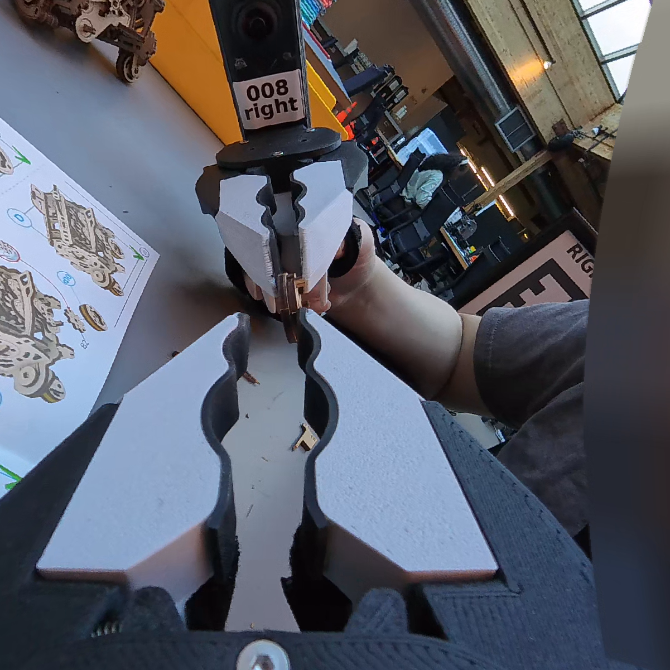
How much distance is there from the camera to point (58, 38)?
296mm

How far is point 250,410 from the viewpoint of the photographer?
241 millimetres

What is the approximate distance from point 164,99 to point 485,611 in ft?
1.504

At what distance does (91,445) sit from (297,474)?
0.580ft

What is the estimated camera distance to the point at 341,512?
71 mm

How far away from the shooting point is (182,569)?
0.213 ft

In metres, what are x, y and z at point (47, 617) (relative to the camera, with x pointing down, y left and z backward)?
(0.037, 0.038, -0.052)

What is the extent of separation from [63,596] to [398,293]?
38.7 cm

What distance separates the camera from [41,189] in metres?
0.197

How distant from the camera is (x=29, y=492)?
0.068 m

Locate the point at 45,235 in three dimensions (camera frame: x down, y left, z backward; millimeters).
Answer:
(-43, 128, -183)

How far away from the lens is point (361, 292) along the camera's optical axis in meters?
0.390

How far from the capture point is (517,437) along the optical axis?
0.399m

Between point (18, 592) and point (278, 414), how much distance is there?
0.683 ft

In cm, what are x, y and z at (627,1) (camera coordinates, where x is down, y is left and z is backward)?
(-366.1, -315.3, -566.6)

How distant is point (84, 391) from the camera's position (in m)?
0.151
